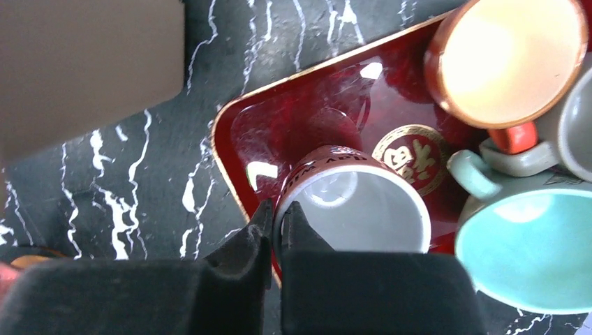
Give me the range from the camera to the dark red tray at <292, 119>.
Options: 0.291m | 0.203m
0.203m
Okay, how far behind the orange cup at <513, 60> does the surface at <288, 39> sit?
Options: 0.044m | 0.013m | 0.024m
0.044m
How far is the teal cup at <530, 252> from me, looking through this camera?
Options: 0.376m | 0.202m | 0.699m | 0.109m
0.202m
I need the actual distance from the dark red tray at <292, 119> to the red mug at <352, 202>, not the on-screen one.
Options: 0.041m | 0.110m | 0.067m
0.067m
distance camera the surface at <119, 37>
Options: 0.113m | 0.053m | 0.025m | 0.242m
0.113m
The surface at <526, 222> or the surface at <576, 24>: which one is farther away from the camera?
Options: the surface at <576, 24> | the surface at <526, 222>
the surface at <526, 222>
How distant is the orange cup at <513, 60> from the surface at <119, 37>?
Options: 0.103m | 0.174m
0.174m
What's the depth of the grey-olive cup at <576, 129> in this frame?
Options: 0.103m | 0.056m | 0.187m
0.187m
